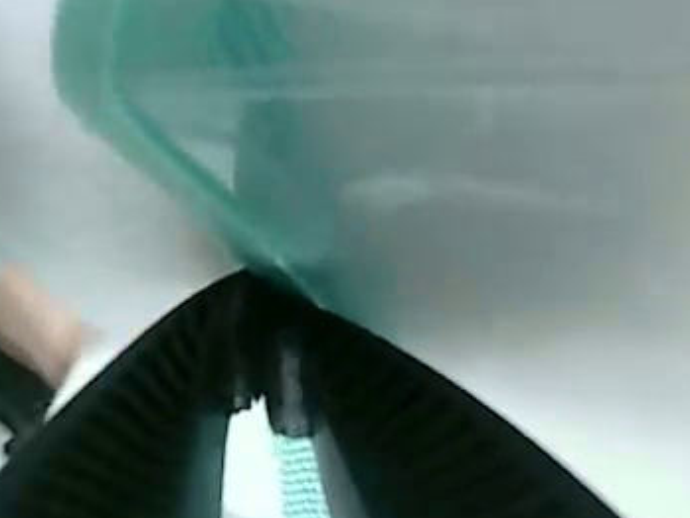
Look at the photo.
Input: The surface at (584, 360) and the surface at (449, 303): distance? (in centimeters) A rough figure will do.
Output: 2 cm
Input: The surface at (574, 228) and the surface at (582, 32): distance? (in centimeters) A rough figure will do.
Output: 3 cm
Input: The surface at (534, 74) and the surface at (671, 202): distance? (in centimeters) A rough figure will do.
Output: 2 cm
Input: How far into the scene is the surface at (584, 360), counting from the camera? (in centimeters) A rough figure will do.
Output: 13 cm
Input: What's the distance from my viewpoint to the surface at (449, 303)? (in centimeters) A rough figure will do.
Output: 13 cm
Input: the depth at the surface at (534, 74)? (in centimeters) A rough figure will do.
Output: 10 cm
Input: the surface at (619, 153) further than 7 cm from cam
Write 1 for yes and 0 for no.
Output: 1
Input: What's the z-distance of the surface at (671, 202) from the camera? (in centimeters) A rough figure will do.
Output: 11 cm
